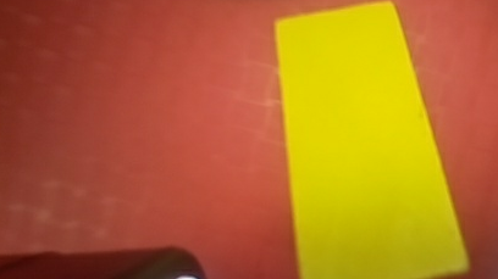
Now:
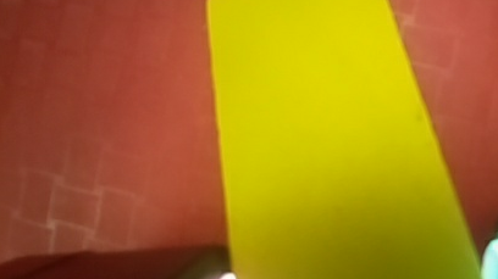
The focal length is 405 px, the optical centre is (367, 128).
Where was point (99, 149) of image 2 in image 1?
[191, 121]
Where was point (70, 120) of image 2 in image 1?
[169, 99]
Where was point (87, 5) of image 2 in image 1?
[185, 16]
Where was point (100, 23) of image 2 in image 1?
[196, 30]
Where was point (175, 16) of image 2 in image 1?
[253, 28]
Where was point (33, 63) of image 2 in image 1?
[140, 56]
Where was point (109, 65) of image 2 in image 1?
[202, 60]
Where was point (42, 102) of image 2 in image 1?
[146, 85]
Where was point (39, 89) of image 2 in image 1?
[145, 75]
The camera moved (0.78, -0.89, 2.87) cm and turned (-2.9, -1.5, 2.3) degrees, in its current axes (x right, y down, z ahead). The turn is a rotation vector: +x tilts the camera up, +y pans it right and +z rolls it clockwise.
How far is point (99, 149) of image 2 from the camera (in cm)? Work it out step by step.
Same point in image 1: (191, 121)
Lens distortion: too large to triangulate
Estimated depth ~ 7.1 cm
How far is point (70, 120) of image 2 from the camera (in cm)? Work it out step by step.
Same point in image 1: (169, 99)
Lens distortion: too large to triangulate
Estimated depth ~ 7.2 cm
